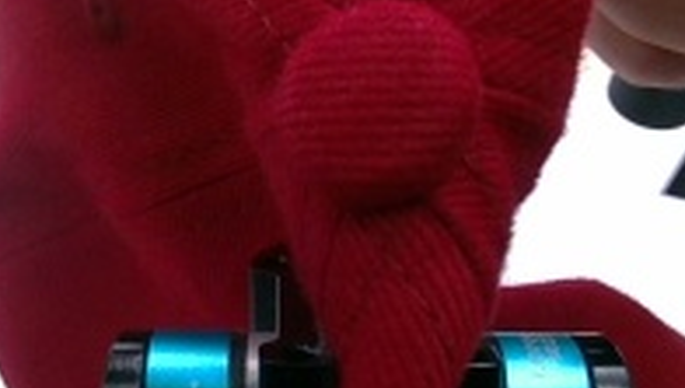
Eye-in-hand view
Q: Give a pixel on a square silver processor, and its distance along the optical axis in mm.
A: I can't find the square silver processor in this picture.
Q: How far from the camera would you say the covered button is?
A: 73 millimetres.
